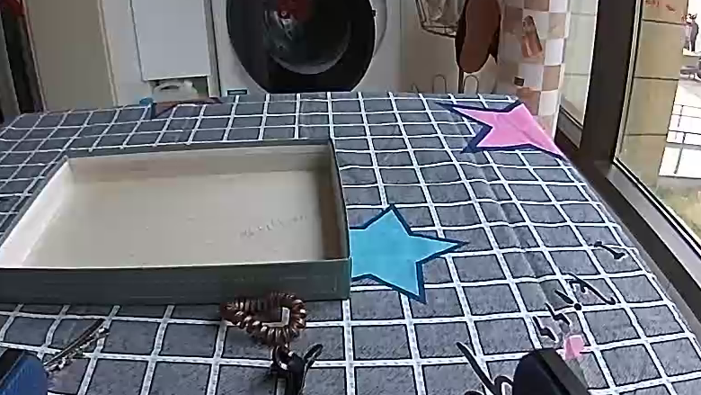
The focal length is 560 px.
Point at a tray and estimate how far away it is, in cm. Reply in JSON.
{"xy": [214, 221], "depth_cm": 49.7}
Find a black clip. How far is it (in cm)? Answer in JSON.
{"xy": [289, 363], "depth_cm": 32.9}
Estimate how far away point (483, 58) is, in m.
1.410
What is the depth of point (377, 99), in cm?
74.7
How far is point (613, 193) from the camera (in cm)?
123.6
